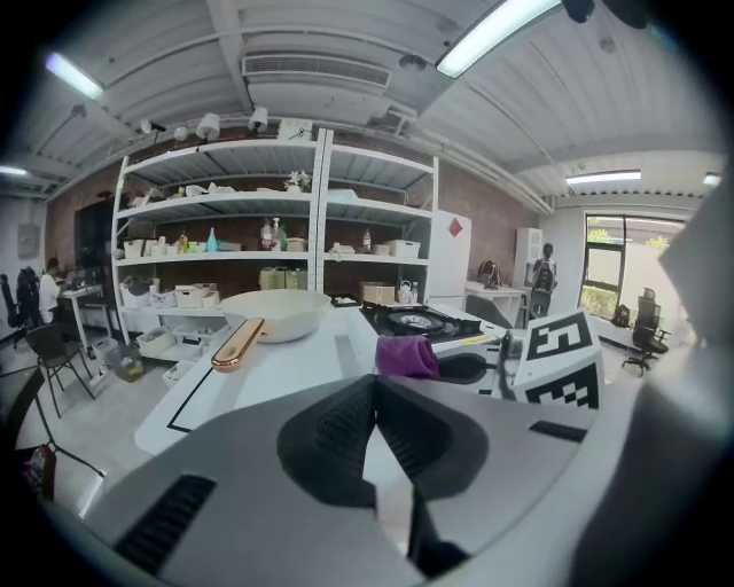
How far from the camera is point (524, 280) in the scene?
275.9 centimetres

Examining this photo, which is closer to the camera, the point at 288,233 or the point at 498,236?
the point at 288,233

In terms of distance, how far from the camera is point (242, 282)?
160.5 cm

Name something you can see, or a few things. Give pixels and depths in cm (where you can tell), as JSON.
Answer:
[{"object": "stove", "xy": [416, 323]}, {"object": "cloth", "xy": [406, 357], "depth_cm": 18.4}]

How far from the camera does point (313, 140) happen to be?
3.748 ft

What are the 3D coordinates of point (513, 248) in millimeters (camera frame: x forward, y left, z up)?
(2842, -2850, 896)

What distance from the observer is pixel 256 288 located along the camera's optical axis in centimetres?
165.9

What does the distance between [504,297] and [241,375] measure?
2.985 m

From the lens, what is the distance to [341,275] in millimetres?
1933

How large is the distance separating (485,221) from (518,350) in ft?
10.550

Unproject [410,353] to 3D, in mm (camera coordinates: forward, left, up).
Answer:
(183, -44, -67)

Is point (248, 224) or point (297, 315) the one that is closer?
point (297, 315)

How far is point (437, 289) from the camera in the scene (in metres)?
1.661

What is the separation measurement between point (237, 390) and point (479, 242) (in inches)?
126.31

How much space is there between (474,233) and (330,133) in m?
2.424

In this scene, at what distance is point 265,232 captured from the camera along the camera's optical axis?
110.3 centimetres

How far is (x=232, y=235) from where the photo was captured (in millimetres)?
1490

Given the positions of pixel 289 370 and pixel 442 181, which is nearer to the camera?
pixel 289 370
